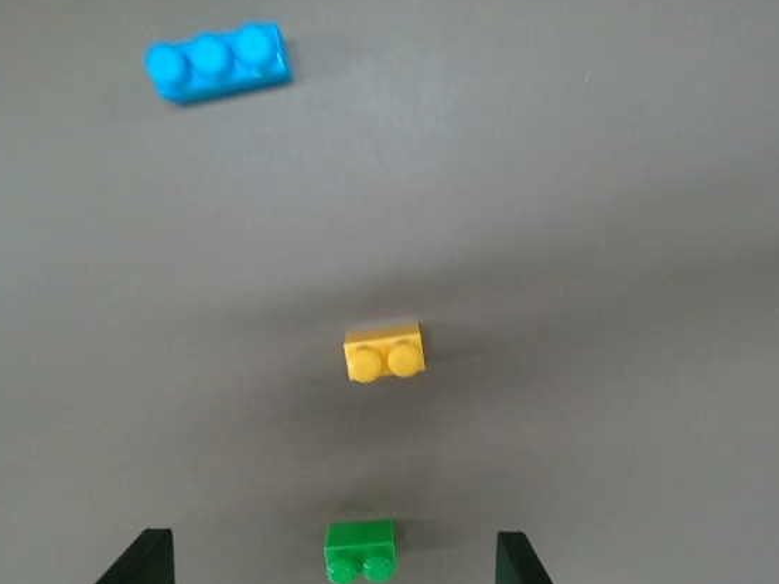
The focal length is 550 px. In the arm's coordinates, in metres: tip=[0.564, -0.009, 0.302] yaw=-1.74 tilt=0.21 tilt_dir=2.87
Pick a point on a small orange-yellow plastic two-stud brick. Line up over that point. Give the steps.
Small orange-yellow plastic two-stud brick: pixel (390, 351)
Going straight down, the gripper lands at: (366, 301)
Error right in the picture ≈ 0.019 m
Error up in the picture ≈ -0.029 m
Picture right, in the arm's axes = (cos(yaw), sin(yaw)) = (cos(-1.74), sin(-1.74)) = (-0.168, -0.986)
Picture up, in the arm's axes = (-sin(yaw), cos(yaw)) = (0.986, -0.168)
Move = error right × picture right + error up × picture up = 0.019 × (-0.168, -0.986) + (-0.029) × (0.986, -0.168) = (-0.032, -0.014) m
Target = tip + move = (0.564, -0.009) + (-0.032, -0.014) = (0.532, -0.023) m
Length of the move = √((-0.032)² + (-0.014)²) = 0.035 m
Already lined up (within 0.02 m)? 0.035 ≥ 0.02, so no
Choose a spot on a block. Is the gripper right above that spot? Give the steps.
Block: pixel (212, 65)
Going straight down, the gripper lands at: (366, 301)
Error right in the picture ≈ -0.102 m
Error up in the picture ≈ 0.179 m
Picture right, in the arm's axes = (cos(yaw), sin(yaw)) = (cos(-1.74), sin(-1.74)) = (-0.168, -0.986)
Picture up, in the arm's axes = (-sin(yaw), cos(yaw)) = (0.986, -0.168)
Move = error right × picture right + error up × picture up = -0.102 × (-0.168, -0.986) + 0.179 × (0.986, -0.168) = (0.194, 0.070) m
Target = tip + move = (0.564, -0.009) + (0.194, 0.070) = (0.758, 0.061) m
Length of the move = √(0.194² + 0.070²) = 0.206 m
Lined up (within 0.02 m)? 0.206 ≥ 0.02, so no
